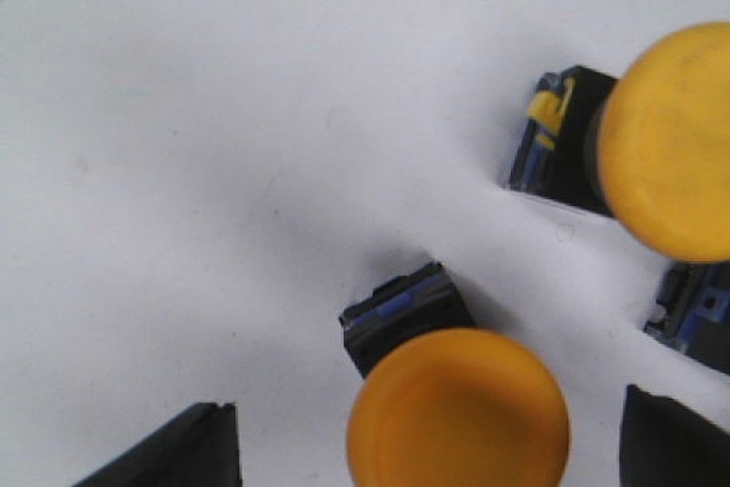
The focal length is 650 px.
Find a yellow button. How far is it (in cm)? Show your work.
Position in the image: (459, 428)
Opposite edges: (348, 438), (568, 438)
Span in pixels = 568 - 348 = 220 px
Real span ≈ 3.8 cm
Depth = focal length * real span / span in pixels = 650 * 3.8 / 220 = 11.2 cm
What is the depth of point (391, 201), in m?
0.178
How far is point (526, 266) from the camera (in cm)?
18.5
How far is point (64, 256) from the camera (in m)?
0.171
